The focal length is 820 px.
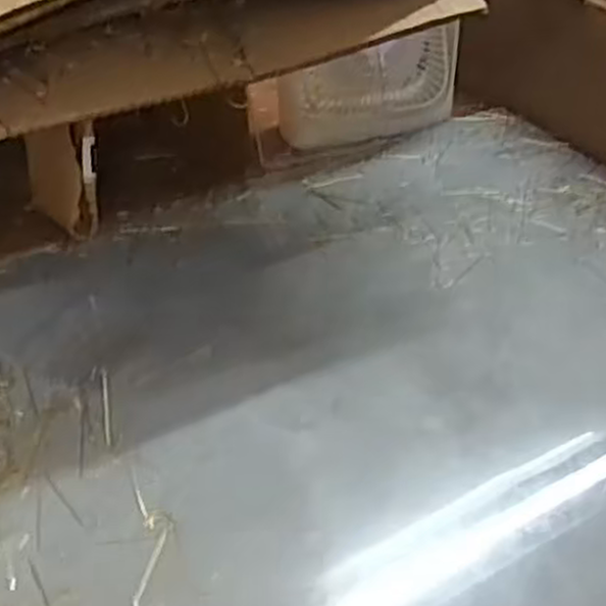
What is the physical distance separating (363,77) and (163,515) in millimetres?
531

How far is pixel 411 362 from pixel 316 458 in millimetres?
114

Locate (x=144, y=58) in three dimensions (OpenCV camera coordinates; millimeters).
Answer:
(-100, -155, 533)

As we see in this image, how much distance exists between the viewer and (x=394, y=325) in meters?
0.620

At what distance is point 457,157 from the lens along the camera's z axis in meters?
0.825

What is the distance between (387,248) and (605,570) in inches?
13.38

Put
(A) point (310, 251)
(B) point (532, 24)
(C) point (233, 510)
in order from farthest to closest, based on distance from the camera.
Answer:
(B) point (532, 24) > (A) point (310, 251) > (C) point (233, 510)

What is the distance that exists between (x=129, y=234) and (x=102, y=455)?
24.8 centimetres

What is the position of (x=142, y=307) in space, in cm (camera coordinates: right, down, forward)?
(-12.4, 0.4, 64.7)

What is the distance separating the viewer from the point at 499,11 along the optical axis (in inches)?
33.72

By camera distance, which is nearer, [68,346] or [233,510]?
[233,510]

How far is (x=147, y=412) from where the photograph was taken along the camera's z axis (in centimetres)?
55.8

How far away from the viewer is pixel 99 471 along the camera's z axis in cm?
52.2

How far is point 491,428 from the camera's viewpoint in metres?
0.542

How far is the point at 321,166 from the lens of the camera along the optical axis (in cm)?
81.0

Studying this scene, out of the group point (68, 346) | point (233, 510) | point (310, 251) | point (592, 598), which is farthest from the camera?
point (310, 251)

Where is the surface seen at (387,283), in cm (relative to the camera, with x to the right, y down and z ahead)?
(6.9, -1.6, 66.0)

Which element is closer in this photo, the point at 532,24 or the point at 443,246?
the point at 443,246

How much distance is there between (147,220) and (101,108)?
240 millimetres

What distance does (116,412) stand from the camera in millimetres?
557

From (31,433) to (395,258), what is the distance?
31.6 cm

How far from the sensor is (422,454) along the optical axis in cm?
52.2

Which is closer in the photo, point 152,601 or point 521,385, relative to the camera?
point 152,601
